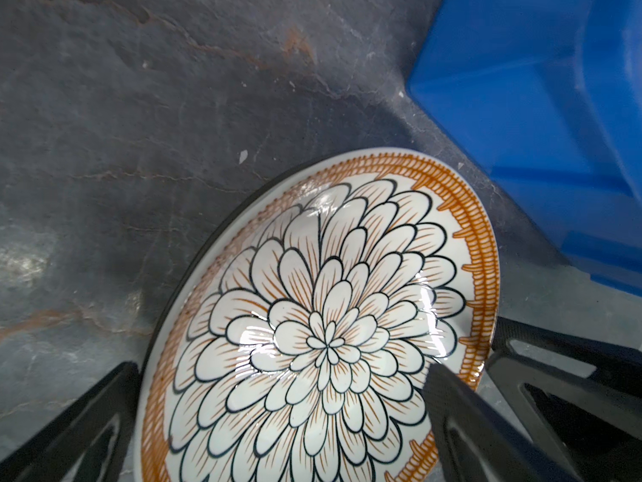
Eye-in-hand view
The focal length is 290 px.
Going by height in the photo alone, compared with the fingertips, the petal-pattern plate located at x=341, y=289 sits higher.
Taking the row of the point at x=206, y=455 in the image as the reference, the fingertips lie above it.
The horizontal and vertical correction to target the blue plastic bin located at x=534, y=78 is 0.103 m to the right and 0.083 m up.
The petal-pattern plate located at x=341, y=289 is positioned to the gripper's right.
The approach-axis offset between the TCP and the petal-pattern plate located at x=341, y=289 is 0.068 m.
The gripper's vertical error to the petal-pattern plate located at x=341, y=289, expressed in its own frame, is 0.021 m down.
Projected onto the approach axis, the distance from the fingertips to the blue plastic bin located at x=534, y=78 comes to 0.062 m.
